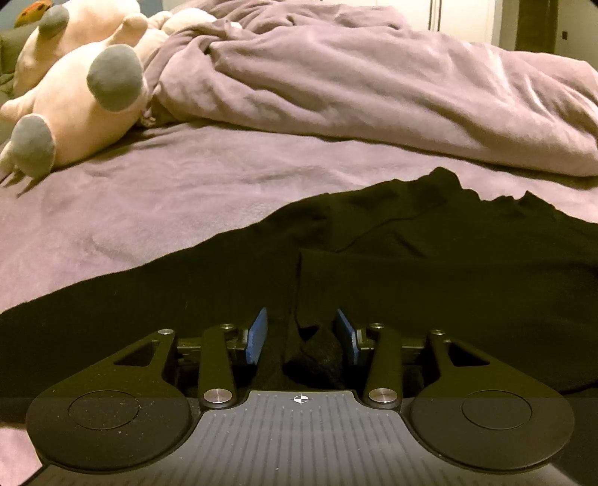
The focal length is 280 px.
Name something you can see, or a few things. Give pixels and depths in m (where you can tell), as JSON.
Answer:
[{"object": "bunched purple duvet", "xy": [373, 82], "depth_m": 0.329}, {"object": "purple bed cover", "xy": [149, 194], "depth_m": 0.273}, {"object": "pink plush toy", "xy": [75, 97]}, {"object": "black garment", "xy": [411, 261], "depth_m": 0.180}]

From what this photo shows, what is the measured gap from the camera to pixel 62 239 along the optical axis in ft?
0.724

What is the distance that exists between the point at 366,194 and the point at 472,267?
4.00 inches

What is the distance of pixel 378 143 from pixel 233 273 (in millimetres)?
266

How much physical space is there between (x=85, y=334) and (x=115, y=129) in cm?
40.6

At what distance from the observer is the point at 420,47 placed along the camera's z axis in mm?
340

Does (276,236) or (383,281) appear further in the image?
(276,236)

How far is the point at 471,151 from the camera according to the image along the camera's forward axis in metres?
0.311

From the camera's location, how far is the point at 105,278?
18.3cm

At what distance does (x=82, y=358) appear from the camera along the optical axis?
12.0 cm

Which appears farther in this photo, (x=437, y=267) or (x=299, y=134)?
(x=299, y=134)

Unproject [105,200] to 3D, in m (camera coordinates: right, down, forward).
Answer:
(-0.232, -0.056, 0.272)

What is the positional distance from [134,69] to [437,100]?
43.6cm

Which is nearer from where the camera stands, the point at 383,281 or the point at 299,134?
the point at 383,281

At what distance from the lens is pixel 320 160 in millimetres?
304

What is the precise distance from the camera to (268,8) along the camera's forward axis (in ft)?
1.728

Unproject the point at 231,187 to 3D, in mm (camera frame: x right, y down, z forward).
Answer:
(-69, -60, 273)

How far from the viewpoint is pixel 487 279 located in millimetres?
165
